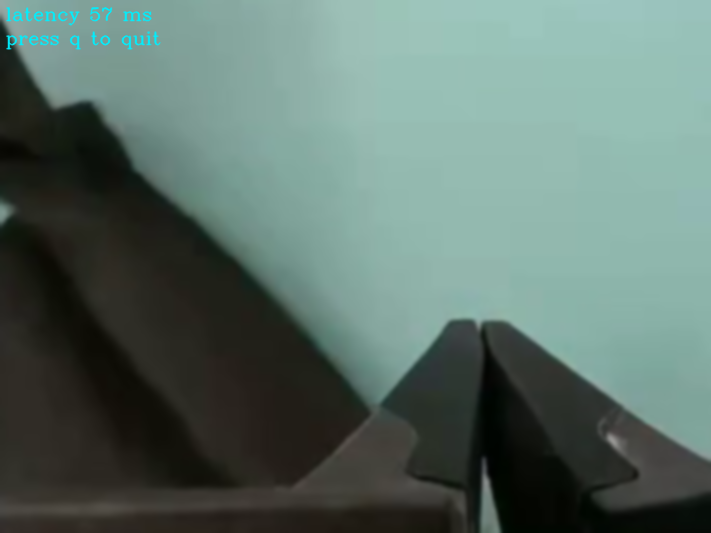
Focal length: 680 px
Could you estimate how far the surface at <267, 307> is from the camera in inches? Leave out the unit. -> 9.3
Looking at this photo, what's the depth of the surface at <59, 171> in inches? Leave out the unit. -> 10.1
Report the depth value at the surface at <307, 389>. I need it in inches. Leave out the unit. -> 8.8
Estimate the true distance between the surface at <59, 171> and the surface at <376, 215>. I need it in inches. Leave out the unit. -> 4.7
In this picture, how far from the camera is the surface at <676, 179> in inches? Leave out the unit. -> 8.5
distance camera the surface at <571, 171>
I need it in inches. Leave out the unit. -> 8.9
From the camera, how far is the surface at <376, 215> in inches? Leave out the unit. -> 9.4
